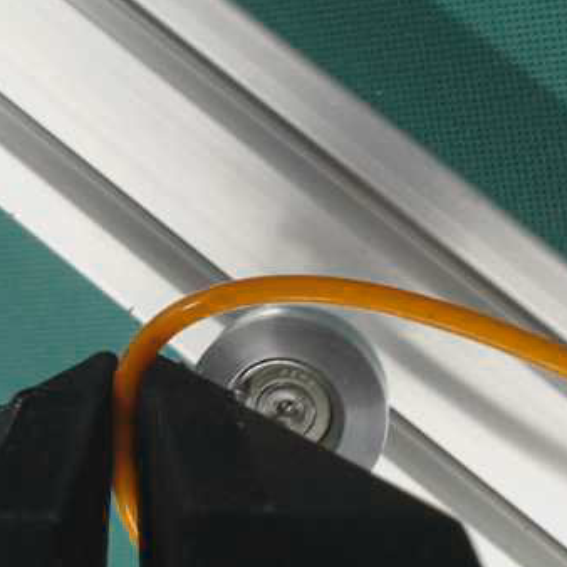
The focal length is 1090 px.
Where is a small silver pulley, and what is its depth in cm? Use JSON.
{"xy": [294, 363], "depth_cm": 17.1}
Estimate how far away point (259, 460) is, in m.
0.099
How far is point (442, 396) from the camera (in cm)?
20.5
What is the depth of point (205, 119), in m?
0.205
